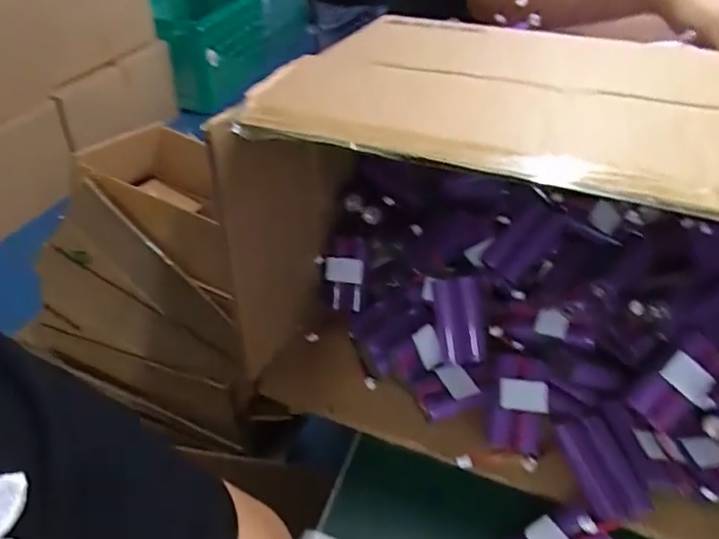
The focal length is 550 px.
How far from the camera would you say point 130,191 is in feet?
2.430

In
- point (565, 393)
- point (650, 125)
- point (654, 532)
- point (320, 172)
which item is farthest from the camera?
point (320, 172)

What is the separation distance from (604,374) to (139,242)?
2.050ft

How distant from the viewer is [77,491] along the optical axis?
0.217 meters

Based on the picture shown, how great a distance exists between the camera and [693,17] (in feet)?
1.666

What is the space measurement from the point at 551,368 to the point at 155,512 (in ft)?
0.928

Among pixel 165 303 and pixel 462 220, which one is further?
pixel 165 303

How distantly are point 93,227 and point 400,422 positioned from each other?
59.4 centimetres

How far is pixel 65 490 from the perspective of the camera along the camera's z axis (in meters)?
0.216

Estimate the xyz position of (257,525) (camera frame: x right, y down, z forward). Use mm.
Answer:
(-53, 133, 284)

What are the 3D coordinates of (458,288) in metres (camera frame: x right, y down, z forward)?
(0.074, 0.014, 0.415)

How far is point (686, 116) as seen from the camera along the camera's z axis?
0.288 meters

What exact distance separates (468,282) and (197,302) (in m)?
0.507

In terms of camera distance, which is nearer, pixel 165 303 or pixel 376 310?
pixel 376 310

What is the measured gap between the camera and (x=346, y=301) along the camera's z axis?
479mm

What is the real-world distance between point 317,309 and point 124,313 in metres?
0.501

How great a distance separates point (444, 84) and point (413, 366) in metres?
0.205

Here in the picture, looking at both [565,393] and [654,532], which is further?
[565,393]

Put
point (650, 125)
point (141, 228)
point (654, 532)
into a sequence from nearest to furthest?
point (650, 125) < point (654, 532) < point (141, 228)

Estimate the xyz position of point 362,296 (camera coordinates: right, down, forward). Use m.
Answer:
(0.002, 0.024, 0.475)

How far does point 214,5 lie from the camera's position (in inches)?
102.06

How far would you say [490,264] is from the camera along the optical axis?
444 millimetres

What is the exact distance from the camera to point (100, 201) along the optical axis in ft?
2.453
